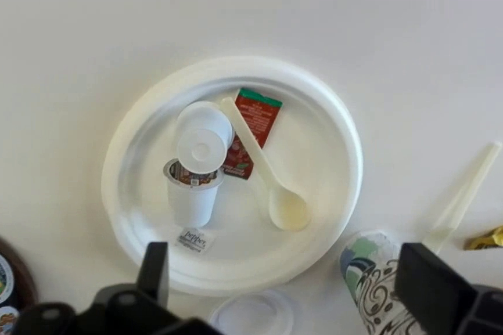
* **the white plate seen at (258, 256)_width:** 22cm
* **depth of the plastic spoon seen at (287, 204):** 39cm
